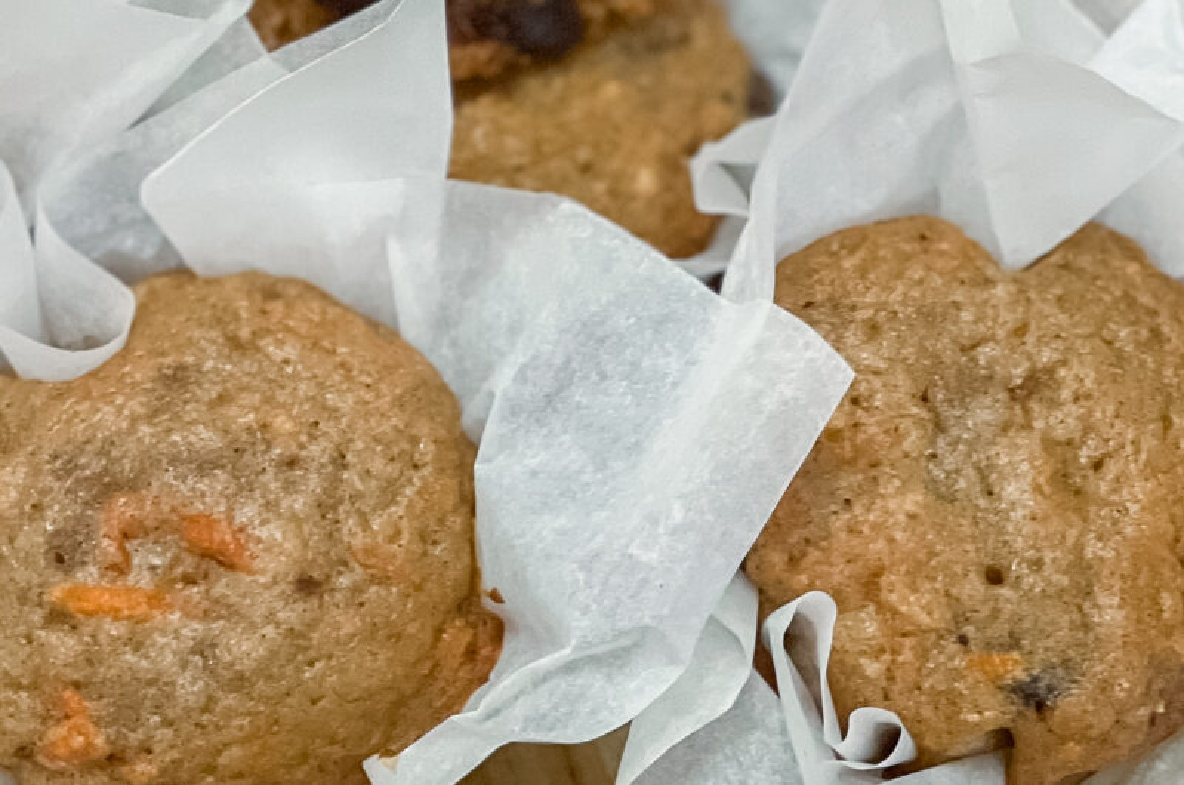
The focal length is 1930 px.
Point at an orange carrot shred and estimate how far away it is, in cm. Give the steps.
Pixel: (110, 602)
Endpoints: (49, 596), (172, 606)
Size in pixels = sqrt((172 - 49)^2 + (606 - 596)^2) = 123 px
Real size: about 1.6 cm
Distance from the camera = focal length * real size / size in pixels = 1930 * 1.6 / 123 = 25.1 cm
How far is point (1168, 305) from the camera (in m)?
0.27
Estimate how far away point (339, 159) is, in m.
0.28
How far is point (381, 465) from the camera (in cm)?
26.3
